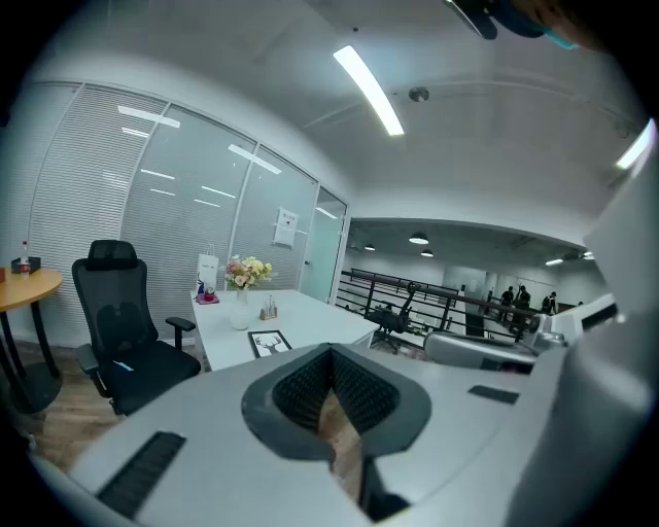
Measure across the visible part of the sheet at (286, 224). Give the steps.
True size ~ 47.0 cm
Edge pixels: (282, 245), (289, 211)
Size in the image = sqrt((289 - 282)**2 + (245 - 211)**2) = 35 px
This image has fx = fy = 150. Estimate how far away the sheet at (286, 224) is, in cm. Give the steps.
Distance from the camera = focal length * true size / size in the image = 150 * 47.0 / 35 = 201.4 cm
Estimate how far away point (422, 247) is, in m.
5.508
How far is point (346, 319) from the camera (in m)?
1.040
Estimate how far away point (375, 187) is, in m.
2.890
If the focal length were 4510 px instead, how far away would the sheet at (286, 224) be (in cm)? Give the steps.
Distance from the camera = focal length * true size / size in the image = 4510 * 47.0 / 35 = 6056.3 cm
